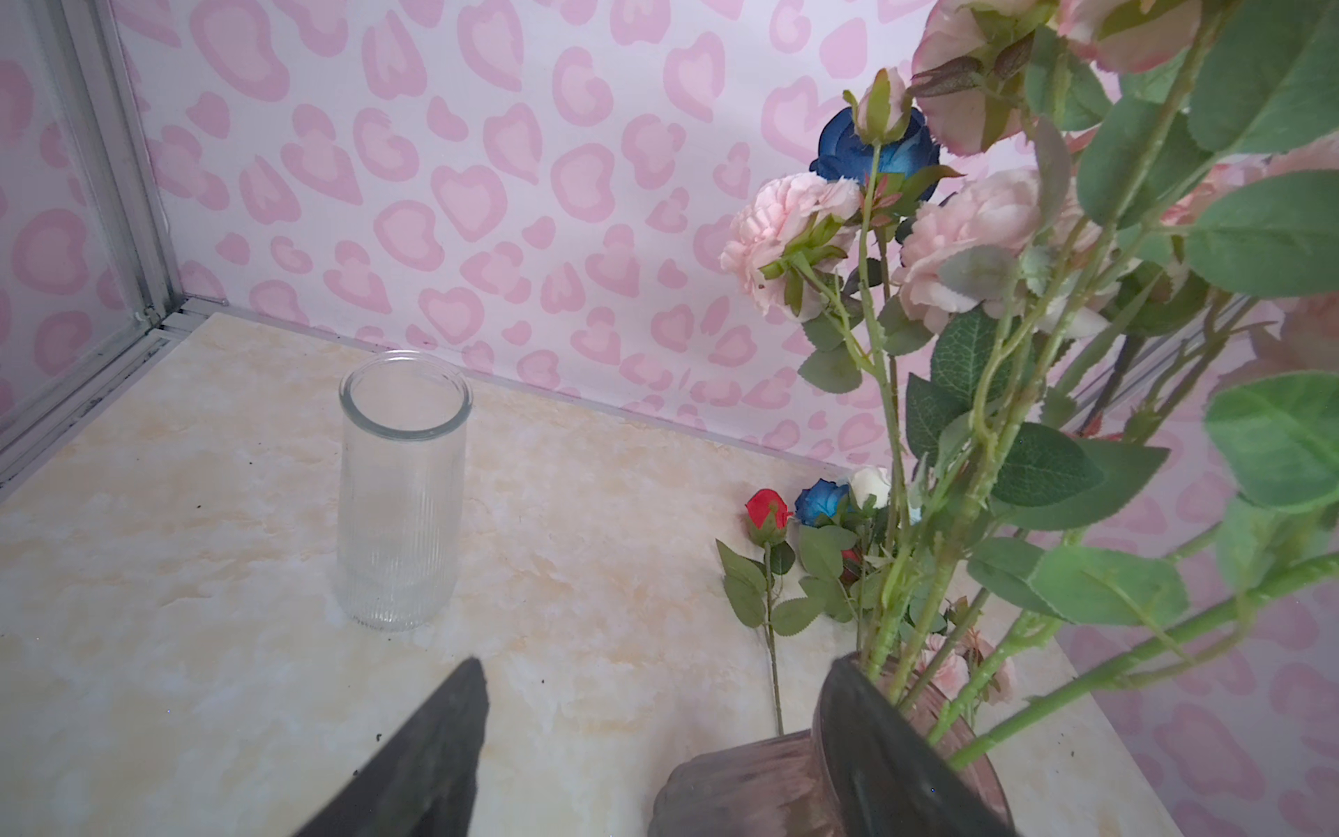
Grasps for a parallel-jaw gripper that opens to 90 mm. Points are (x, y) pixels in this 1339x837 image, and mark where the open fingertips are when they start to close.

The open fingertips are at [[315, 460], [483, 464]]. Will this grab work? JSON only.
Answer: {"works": true}

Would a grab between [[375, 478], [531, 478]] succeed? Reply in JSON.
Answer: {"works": false, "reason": "finger_hits_object"}

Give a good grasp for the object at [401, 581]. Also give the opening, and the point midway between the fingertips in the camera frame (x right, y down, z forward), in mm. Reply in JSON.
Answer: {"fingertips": [[315, 436], [483, 443]], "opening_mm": 88, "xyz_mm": [-146, 12, 279]}

